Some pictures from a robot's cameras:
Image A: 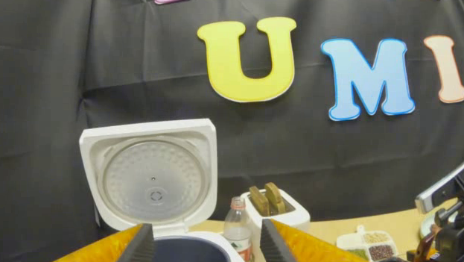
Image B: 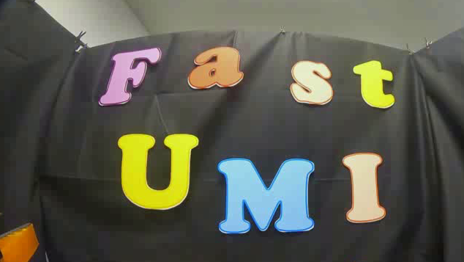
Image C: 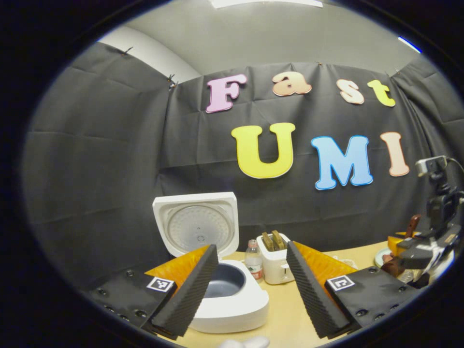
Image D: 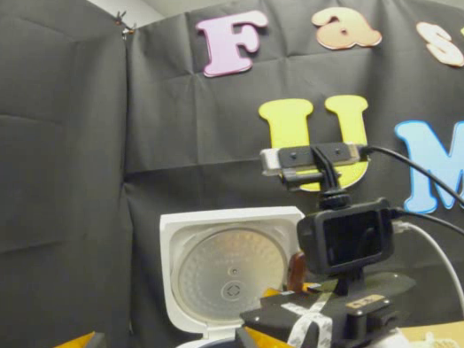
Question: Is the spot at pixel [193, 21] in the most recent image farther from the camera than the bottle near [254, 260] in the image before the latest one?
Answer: yep

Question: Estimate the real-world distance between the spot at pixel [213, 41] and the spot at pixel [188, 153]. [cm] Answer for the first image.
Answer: about 55.7 centimetres

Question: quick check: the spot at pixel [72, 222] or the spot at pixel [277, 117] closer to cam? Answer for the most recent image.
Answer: the spot at pixel [72, 222]

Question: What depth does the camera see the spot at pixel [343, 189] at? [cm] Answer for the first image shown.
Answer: about 81.1 centimetres

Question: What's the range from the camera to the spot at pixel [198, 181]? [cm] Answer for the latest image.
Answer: about 96.1 centimetres

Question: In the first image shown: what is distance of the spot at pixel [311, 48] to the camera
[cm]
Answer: about 76.8 centimetres

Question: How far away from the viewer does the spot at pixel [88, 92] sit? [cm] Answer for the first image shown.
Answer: about 87.1 centimetres

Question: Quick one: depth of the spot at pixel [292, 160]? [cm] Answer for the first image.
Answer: about 82.2 centimetres

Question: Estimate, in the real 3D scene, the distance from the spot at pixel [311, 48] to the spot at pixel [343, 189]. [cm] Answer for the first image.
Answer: about 59.2 centimetres

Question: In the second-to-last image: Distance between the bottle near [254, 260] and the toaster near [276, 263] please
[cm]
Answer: about 8.1 centimetres

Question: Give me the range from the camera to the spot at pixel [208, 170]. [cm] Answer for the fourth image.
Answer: about 96.2 centimetres

